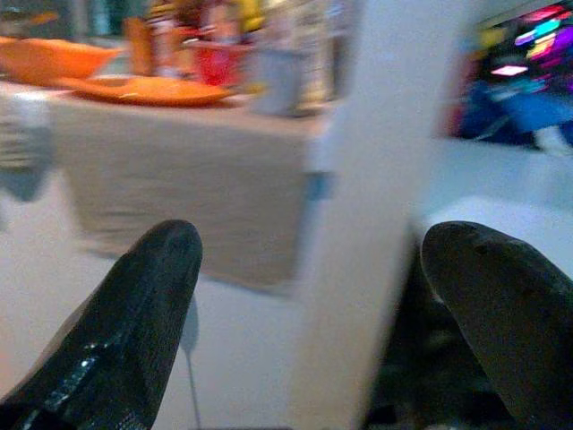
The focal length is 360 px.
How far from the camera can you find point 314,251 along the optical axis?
419 millimetres

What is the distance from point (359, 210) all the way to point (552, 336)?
1.062ft

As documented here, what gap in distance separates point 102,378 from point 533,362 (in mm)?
74

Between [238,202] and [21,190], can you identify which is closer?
[238,202]

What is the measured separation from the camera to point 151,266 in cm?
7.0

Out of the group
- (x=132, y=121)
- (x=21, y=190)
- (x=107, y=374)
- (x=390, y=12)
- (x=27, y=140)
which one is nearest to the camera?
(x=107, y=374)

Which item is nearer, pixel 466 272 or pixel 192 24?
pixel 466 272

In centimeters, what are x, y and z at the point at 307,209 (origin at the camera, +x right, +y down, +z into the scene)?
(2.2, -0.4, 39.8)

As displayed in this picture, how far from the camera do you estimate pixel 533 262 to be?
0.070 m

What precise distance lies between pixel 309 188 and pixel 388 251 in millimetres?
110

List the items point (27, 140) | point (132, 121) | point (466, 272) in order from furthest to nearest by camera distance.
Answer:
1. point (27, 140)
2. point (132, 121)
3. point (466, 272)

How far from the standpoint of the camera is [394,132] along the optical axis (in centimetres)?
34.0

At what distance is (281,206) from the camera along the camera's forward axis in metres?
0.403

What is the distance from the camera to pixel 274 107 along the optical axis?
17.56 inches

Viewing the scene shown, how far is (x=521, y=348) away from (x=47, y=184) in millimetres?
563

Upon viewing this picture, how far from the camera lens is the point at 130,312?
0.198 ft

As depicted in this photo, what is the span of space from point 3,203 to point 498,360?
0.650 meters

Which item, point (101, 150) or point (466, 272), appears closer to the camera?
point (466, 272)

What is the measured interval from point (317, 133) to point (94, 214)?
0.327 metres

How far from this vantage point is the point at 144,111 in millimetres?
412

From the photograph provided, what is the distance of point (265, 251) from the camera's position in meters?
0.437

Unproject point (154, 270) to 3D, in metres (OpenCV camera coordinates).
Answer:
(-0.026, 0.011, 0.070)

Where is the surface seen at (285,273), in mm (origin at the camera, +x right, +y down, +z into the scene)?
(-3, 74, 446)
